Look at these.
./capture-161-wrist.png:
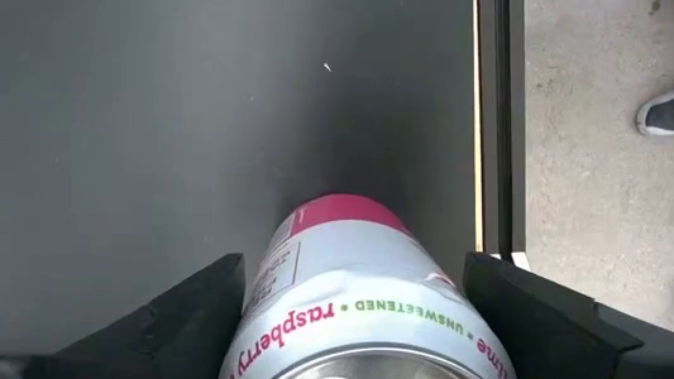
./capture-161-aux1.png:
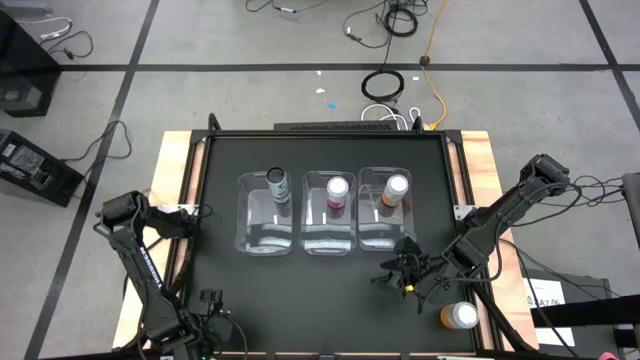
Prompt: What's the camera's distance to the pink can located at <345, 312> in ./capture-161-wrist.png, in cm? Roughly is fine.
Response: 7

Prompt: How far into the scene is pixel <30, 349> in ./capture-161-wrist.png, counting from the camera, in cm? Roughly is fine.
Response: 20

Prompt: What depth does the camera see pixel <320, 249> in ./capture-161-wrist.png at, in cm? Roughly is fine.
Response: 9

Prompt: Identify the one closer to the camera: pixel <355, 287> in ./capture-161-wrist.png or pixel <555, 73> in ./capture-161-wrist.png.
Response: pixel <355, 287> in ./capture-161-wrist.png

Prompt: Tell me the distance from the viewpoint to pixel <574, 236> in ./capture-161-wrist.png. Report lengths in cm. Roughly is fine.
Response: 108

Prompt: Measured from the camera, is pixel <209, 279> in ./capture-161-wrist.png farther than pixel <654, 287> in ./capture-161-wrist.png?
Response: No.

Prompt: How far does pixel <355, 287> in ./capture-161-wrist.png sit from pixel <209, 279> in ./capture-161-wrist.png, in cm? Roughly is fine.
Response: 3

